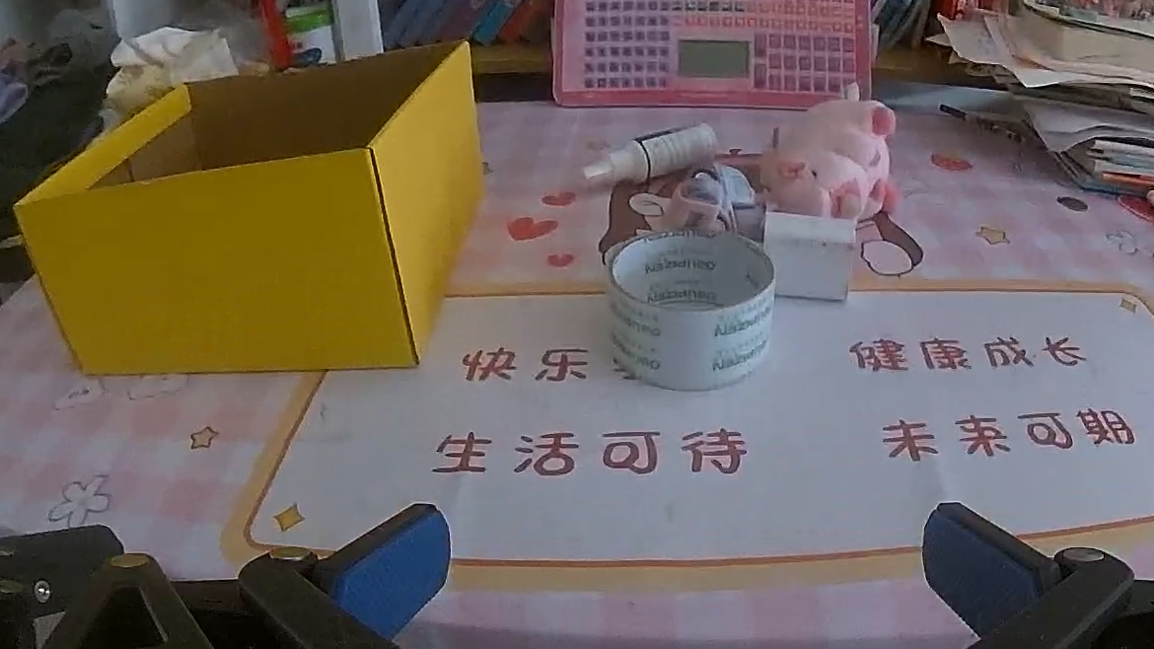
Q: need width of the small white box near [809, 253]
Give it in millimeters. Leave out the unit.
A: 50
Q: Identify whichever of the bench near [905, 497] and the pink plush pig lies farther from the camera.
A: pink plush pig
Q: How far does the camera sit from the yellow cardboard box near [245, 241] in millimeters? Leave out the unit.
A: 306
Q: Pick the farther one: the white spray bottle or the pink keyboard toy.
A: pink keyboard toy
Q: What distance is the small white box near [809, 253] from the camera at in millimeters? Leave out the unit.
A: 401
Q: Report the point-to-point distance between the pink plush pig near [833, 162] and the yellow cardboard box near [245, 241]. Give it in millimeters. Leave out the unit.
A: 347
